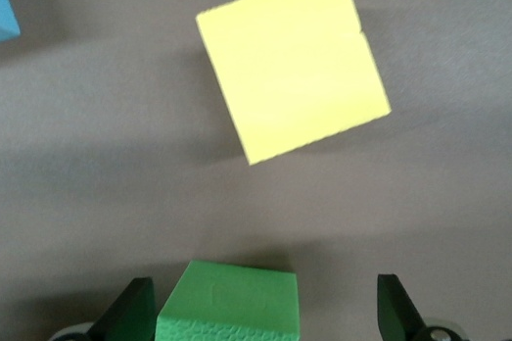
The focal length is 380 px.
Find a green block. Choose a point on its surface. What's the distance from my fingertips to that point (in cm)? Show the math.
Where the fingertips would meet: pixel (266, 282), depth ≈ 16.4 cm
Green block: pixel (228, 319), depth ≈ 15.9 cm
Forward = object depth - fingertip depth = 15.9 - 16.4 = -0.5 cm
Right of the fingertips ≈ -1.6 cm
Down from the fingertips ≈ 1.4 cm
Total distance = √(forward² + right² + down²) = √((-0.5)² + (-1.6)² + 1.4²) = 2.2 cm
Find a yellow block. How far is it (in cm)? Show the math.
Position in the image: (290, 52)
Edges: (222, 90), (366, 38)
Apparent span = √((366 - 222)² + (90 - 38)²) = 153 px
Real span ≈ 6.0 cm
Distance = focal length · real span / apparent span = 380 · 6.0 / 153 = 14.9 cm
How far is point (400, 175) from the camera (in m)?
0.214
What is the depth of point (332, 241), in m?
0.214
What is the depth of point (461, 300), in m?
0.220
